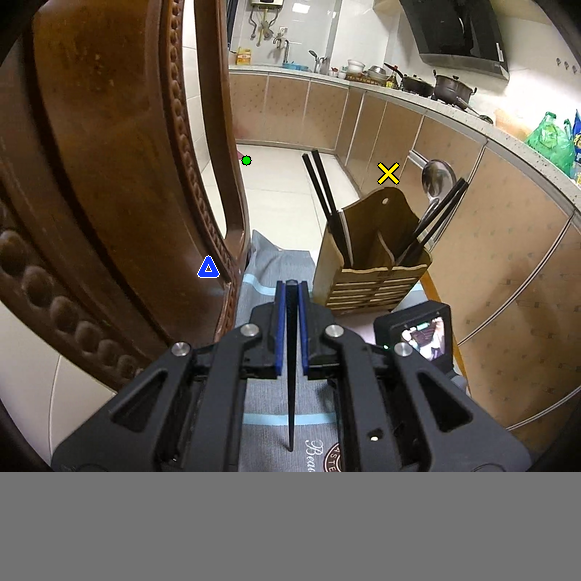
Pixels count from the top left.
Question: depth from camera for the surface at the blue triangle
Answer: Roughly 19.3 cm

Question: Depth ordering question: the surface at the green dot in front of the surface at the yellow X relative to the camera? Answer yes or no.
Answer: No

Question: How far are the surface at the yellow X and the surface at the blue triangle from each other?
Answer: Roughly 121.2 cm

